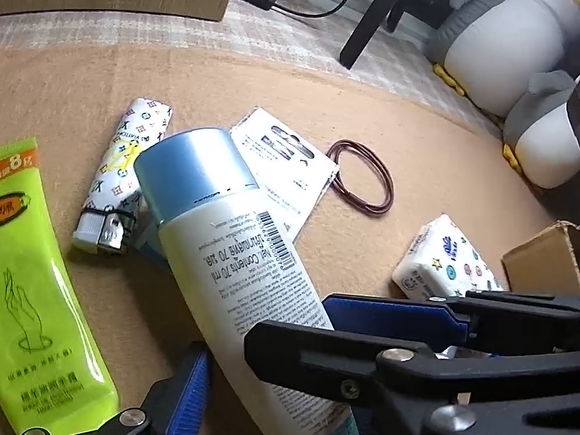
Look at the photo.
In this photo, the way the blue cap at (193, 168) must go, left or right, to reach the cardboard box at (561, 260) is right.
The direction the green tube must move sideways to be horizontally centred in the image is right.
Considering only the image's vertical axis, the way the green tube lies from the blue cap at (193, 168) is down.
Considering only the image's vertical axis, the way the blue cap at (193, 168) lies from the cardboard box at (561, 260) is up.
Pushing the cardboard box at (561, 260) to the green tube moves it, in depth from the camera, closer
